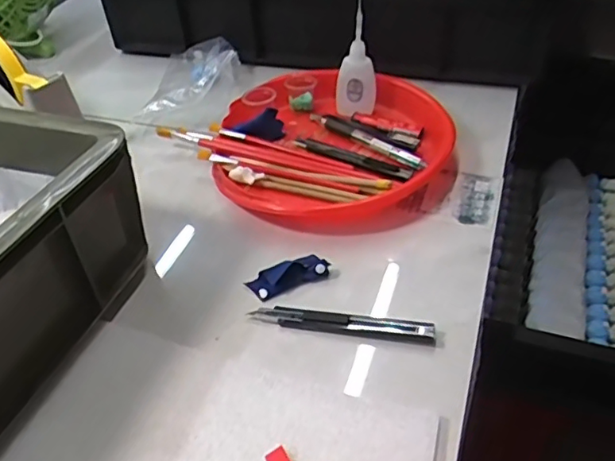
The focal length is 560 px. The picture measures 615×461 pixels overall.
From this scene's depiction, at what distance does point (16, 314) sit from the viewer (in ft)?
1.237

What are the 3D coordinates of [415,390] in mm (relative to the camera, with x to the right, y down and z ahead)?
(74, 110, 387)

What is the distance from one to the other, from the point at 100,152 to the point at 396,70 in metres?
0.459

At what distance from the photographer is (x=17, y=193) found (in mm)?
496

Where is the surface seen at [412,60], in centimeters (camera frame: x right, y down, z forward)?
(13.1, -21.1, 70.2)

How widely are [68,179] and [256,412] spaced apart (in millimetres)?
201

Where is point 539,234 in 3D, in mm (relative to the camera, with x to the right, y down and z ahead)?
(308, 5, 748)

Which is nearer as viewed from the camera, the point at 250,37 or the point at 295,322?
the point at 295,322

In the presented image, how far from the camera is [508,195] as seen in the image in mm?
818

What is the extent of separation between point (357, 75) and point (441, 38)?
0.365ft

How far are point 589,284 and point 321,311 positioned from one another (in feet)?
1.364

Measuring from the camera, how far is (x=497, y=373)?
0.614 meters

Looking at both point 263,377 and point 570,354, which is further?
point 570,354

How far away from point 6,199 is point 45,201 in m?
0.173

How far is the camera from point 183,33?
76.4 centimetres

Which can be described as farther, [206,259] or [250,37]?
[250,37]

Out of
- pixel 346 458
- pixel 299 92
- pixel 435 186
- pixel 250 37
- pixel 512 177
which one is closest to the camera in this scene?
pixel 346 458

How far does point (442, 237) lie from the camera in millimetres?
499

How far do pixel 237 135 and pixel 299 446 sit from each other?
1.159 ft

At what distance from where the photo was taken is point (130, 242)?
0.478 m

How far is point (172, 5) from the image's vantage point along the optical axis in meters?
0.745

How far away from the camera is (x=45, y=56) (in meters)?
0.830

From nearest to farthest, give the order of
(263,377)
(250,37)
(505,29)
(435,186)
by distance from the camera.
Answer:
(263,377) < (435,186) < (505,29) < (250,37)
